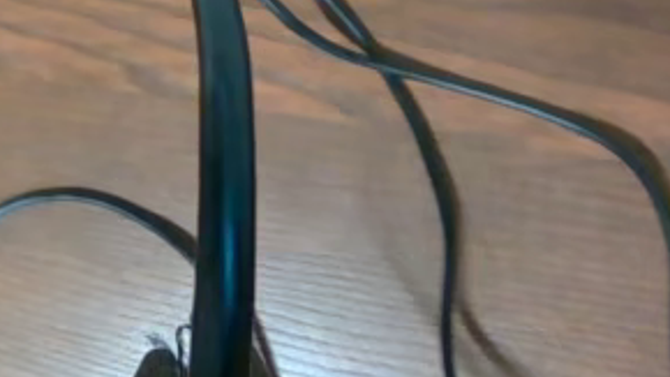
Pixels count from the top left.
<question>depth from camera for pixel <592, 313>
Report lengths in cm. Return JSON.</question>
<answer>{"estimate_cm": 30.2}</answer>
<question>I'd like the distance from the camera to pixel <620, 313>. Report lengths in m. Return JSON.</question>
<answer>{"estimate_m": 0.301}</answer>
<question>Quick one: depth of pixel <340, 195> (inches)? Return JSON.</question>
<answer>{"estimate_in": 12.2}</answer>
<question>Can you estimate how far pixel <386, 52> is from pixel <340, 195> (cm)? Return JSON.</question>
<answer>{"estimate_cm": 6.1}</answer>
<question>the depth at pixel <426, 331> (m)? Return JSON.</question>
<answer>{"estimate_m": 0.307}</answer>
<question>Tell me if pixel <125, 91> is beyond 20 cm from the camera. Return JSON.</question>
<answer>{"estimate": true}</answer>
